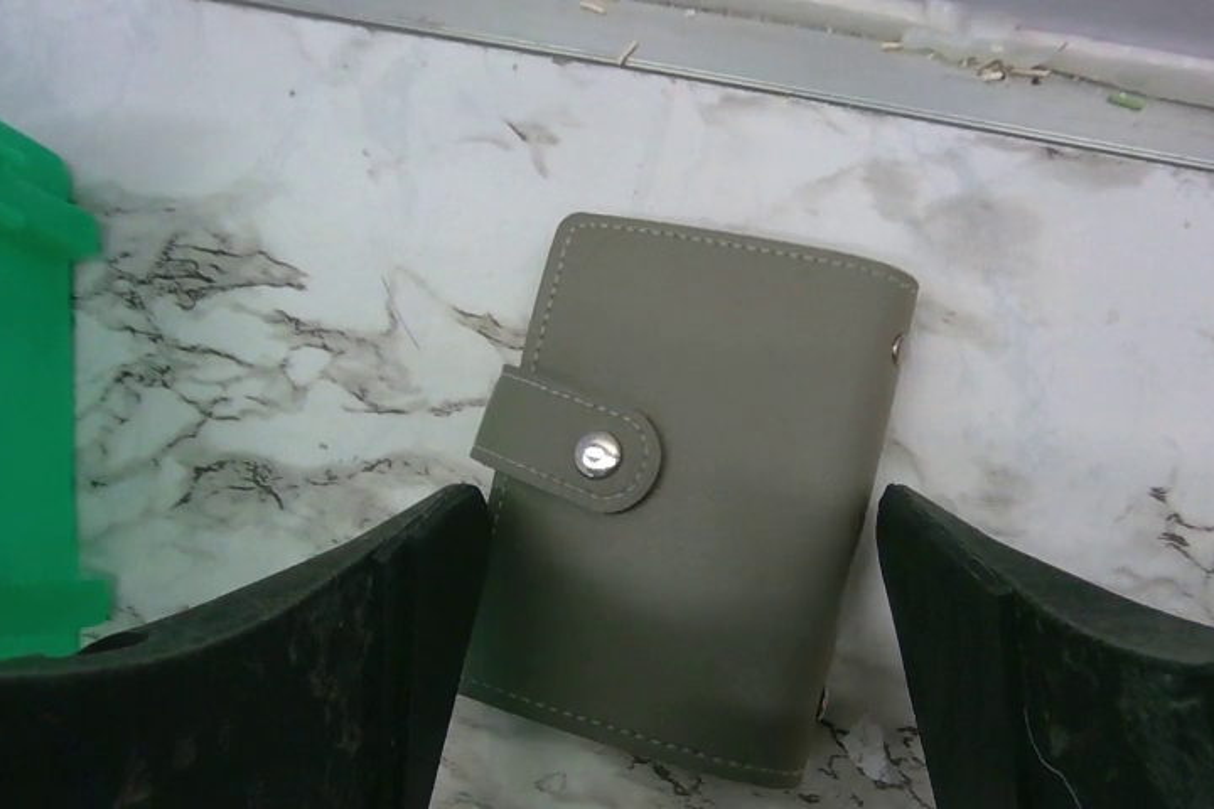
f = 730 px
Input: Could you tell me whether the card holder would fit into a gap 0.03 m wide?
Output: No
